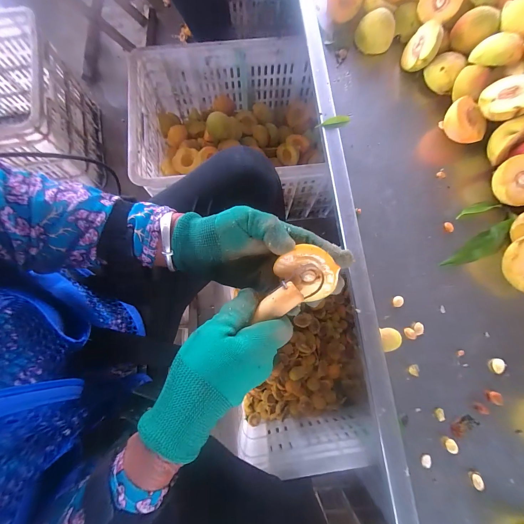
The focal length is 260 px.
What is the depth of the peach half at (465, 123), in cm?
40.1
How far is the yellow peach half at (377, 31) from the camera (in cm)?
43.2
